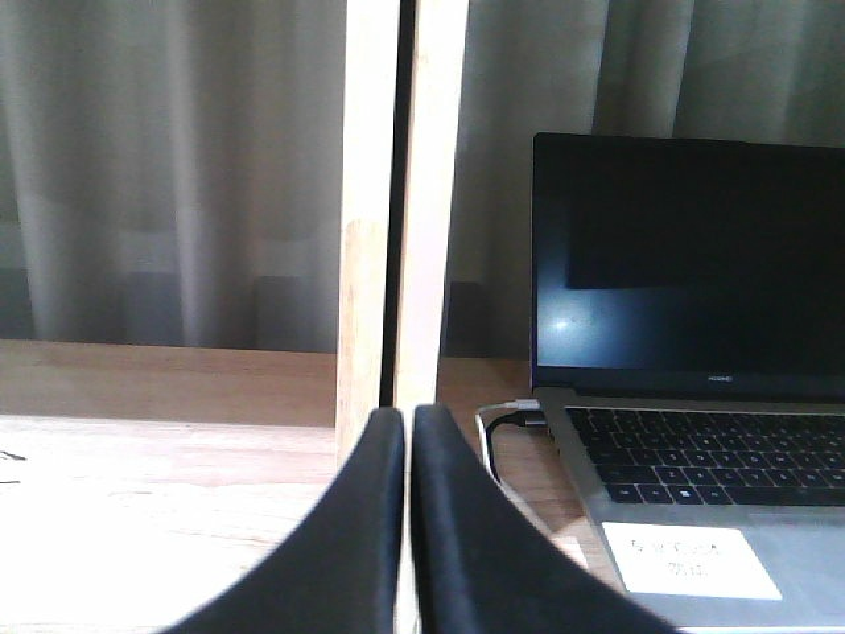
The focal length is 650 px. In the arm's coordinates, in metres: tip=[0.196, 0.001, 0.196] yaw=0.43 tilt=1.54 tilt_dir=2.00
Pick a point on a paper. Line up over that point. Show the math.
Paper: pixel (662, 560)
Spot straight below the gripper: (405, 450)
Gap right in the image ≈ 0.153 m
Gap up in the image ≈ 0.164 m (as if seen from straight overhead; perspective puts the point's pixel below the landing spot)
Image right, in the arm's axes = (cos(yaw), sin(yaw)) = (cos(0.43), sin(0.43)) = (0.909, 0.417)
Image up, in the arm's axes = (-sin(yaw), cos(yaw)) = (-0.417, 0.909)
Move = gap right × image right + gap up × image up = 0.153 × (0.909, 0.417) + 0.164 × (-0.417, 0.909) = (0.071, 0.213) m
Target = tip + move = (0.196, 0.001) + (0.071, 0.213) = (0.267, 0.214) m
Distance to move = √(0.071² + 0.213²) = 0.225 m
Lined up before the move (within 0.02 m)? 0.225 ≥ 0.02, so no
